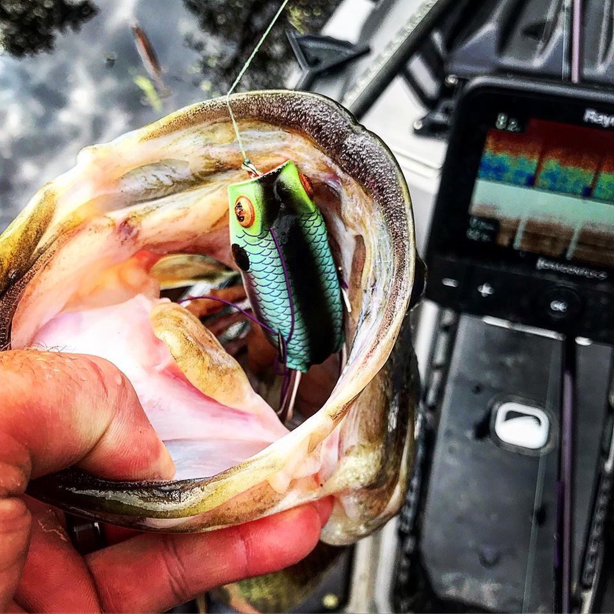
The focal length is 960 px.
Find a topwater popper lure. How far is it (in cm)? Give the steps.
Location: (288, 266)
Opposite edges: (265, 174), (290, 410)
Span in the image = sqrt((290 - 265)^2 + (410 - 174)^2) = 237 px
True span ≈ 6.4 cm
Depth = focal length * true span / span in the image = 960 * 6.4 / 237 = 25.9 cm
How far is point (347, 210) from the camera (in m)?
0.251
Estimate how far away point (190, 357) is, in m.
0.250
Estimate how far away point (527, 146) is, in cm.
29.8
